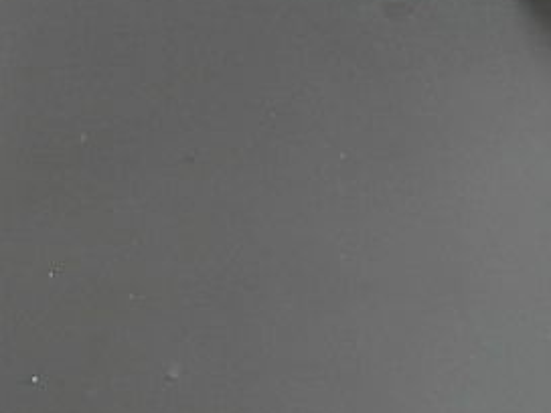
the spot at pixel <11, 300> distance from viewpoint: 16.1 in
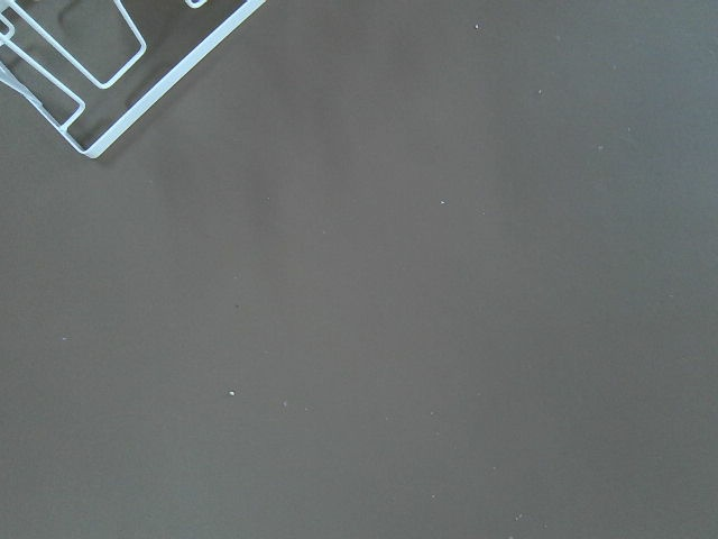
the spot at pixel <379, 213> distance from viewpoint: 14.5 in
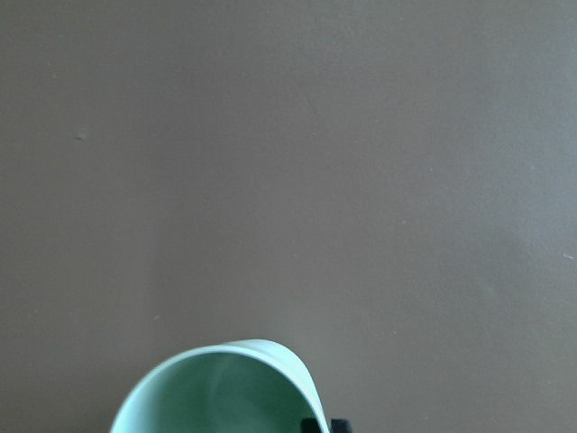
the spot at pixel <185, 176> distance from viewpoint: 8.9 in
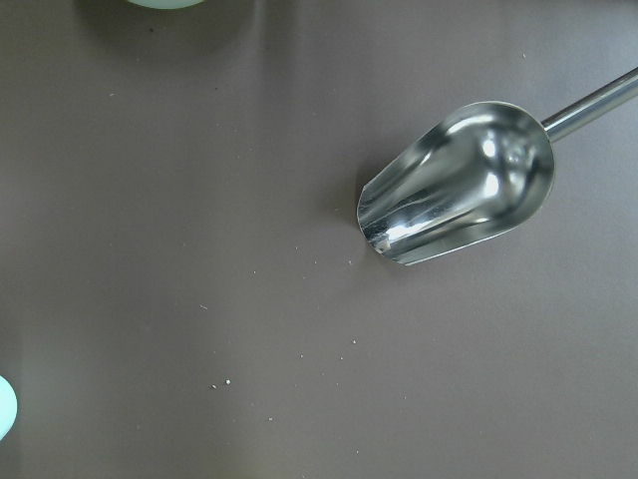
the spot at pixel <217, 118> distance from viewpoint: 14.1 in
